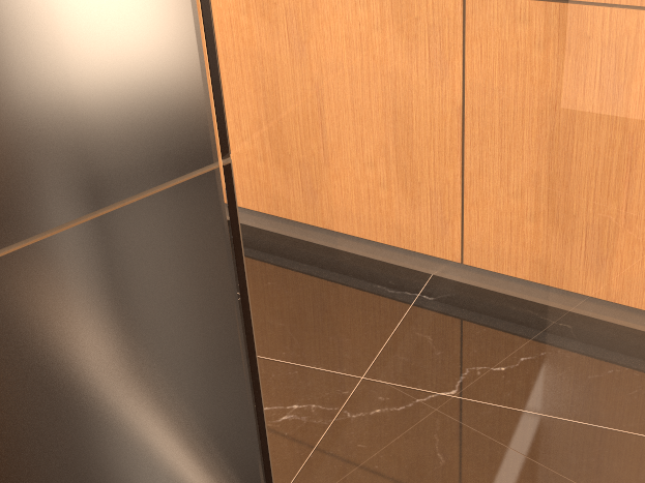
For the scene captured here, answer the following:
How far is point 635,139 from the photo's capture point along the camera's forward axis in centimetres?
110

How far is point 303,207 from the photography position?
1.47 m

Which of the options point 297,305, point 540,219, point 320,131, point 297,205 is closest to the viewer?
point 540,219

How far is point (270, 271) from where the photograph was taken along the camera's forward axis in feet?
5.18

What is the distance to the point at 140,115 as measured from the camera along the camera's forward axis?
141cm

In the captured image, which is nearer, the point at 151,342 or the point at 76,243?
the point at 76,243

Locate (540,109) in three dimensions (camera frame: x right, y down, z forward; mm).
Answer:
(273, -165, 1155)

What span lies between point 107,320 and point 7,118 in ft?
1.21

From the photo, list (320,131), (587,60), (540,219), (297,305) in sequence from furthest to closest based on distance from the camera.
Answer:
(297,305), (320,131), (540,219), (587,60)

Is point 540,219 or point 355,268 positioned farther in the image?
point 355,268

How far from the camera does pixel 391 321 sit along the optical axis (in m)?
1.46

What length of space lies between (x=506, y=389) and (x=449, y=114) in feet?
1.42

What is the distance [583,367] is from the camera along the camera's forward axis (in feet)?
4.20

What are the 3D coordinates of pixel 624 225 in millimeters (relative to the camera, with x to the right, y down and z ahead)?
(381, -19, 1152)

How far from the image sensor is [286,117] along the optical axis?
1.41 metres

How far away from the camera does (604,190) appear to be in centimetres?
115

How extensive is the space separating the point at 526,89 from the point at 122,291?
0.72 m

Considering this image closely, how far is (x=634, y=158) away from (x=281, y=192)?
22.9 inches

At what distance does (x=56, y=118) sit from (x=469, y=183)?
1.93ft

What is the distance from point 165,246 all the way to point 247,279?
0.17m

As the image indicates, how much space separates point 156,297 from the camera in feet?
5.04

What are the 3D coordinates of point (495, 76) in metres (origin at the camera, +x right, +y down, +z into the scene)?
(0.22, -0.21, 1.17)

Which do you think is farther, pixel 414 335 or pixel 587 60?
pixel 414 335
